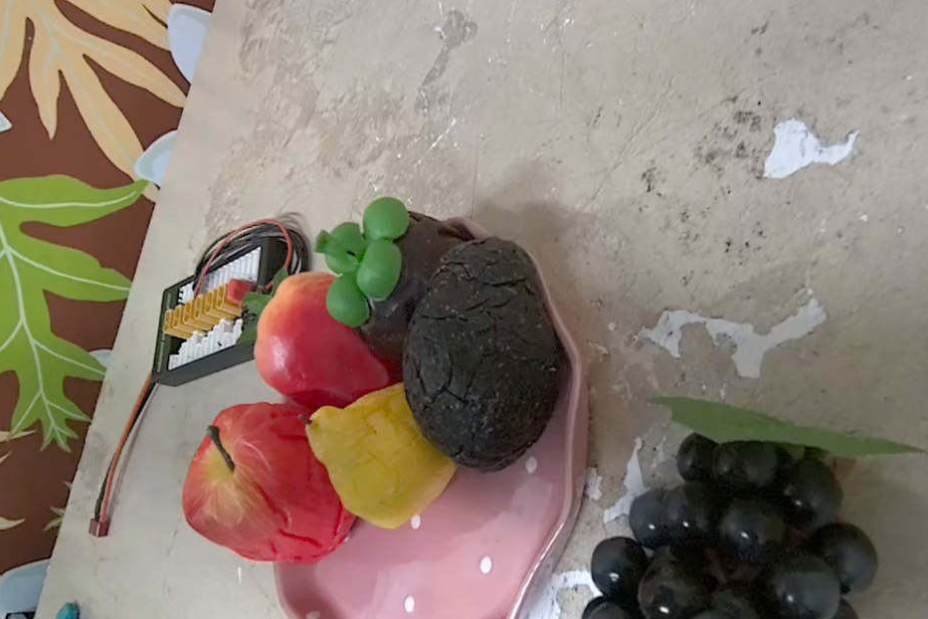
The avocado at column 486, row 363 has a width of 6 cm.
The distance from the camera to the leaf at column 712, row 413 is 21 cm.
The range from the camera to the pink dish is 30 cm.
